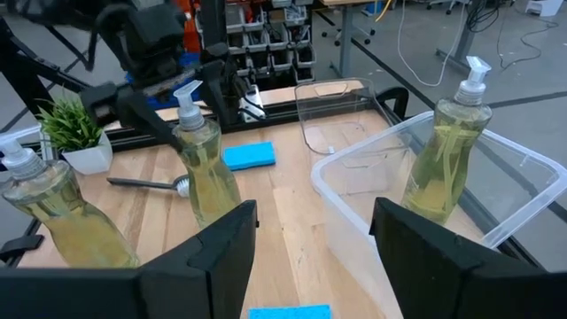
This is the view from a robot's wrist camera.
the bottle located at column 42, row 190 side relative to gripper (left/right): left
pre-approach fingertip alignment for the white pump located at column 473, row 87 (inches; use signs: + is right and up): +8, +1
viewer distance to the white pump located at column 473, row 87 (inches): 12
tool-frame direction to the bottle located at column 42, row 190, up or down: down
